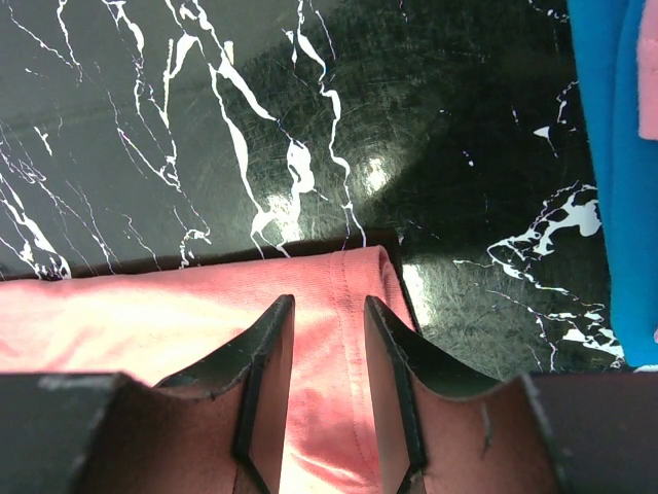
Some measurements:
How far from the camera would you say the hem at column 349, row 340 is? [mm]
It's 178 millimetres away.
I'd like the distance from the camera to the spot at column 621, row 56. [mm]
Somewhere near 93 millimetres.
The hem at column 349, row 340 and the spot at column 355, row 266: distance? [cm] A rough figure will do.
Straight line: 4 centimetres.
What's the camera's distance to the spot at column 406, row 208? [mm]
Roughly 148 millimetres.
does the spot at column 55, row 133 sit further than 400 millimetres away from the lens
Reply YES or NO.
NO
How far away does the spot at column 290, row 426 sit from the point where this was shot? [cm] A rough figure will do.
Roughly 20 centimetres from the viewpoint.
